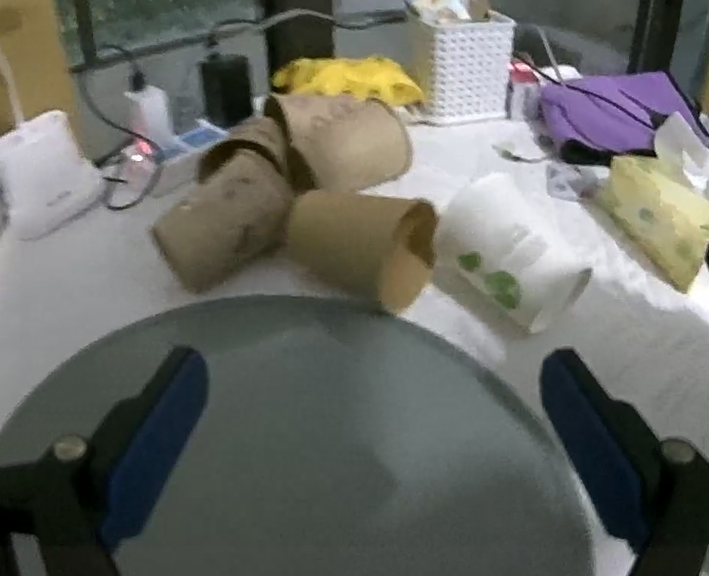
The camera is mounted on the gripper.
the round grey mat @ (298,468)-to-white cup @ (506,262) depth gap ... 3.9 cm
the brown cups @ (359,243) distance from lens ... 26.5 cm
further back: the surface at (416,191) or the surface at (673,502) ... the surface at (416,191)
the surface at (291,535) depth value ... 19.6 cm
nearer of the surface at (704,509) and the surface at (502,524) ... the surface at (704,509)
